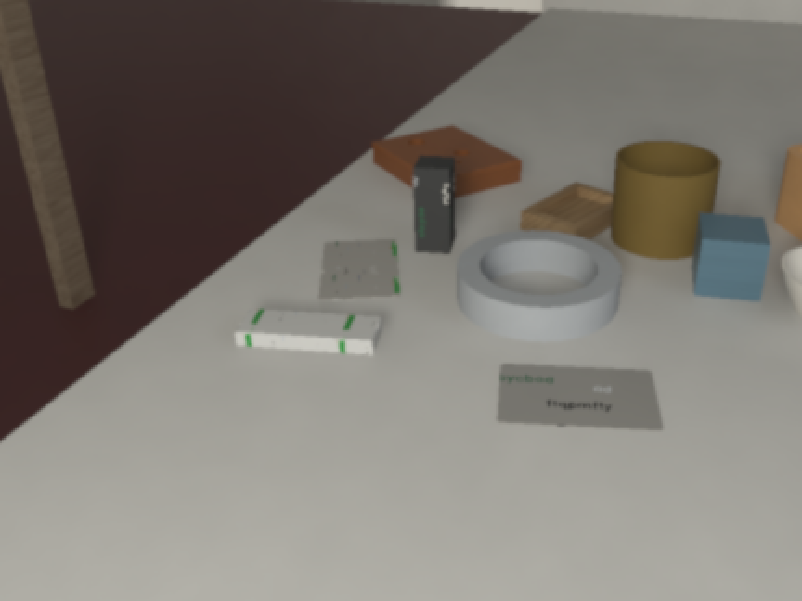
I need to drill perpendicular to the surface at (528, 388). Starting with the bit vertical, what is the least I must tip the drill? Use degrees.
0 deg
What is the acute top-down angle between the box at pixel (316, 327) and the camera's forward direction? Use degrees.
79 deg
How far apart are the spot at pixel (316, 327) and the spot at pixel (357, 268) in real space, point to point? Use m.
0.095 m
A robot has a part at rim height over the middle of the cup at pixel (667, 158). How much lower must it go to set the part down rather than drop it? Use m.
0.060 m
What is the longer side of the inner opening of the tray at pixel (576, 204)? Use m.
0.060 m
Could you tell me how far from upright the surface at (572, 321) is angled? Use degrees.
0 deg
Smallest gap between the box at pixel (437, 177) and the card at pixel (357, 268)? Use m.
0.013 m
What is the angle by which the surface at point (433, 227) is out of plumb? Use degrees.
0 deg
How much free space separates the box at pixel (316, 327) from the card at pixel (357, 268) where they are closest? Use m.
0.031 m
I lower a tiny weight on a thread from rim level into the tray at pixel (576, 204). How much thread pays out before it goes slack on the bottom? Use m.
0.008 m
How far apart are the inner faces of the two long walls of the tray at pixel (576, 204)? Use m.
0.036 m
